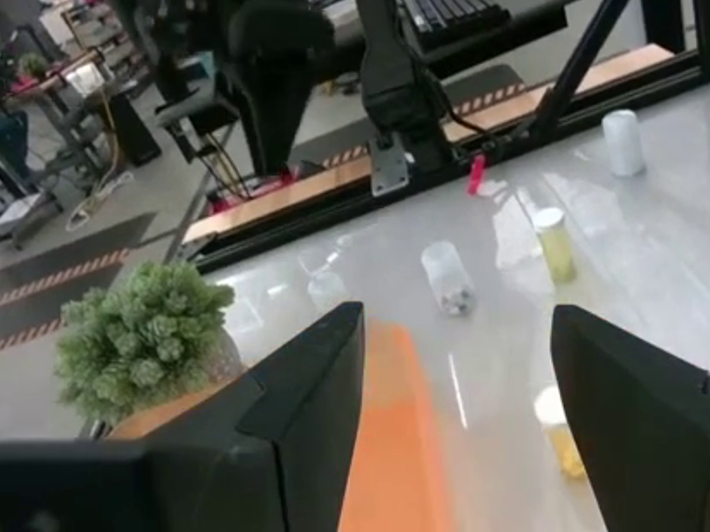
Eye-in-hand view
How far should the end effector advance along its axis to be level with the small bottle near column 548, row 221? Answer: About 328 millimetres along the axis.
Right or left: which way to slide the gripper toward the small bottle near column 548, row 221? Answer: Looks like right.
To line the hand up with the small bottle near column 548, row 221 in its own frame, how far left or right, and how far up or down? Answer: It's 100 millimetres right and 91 millimetres down.
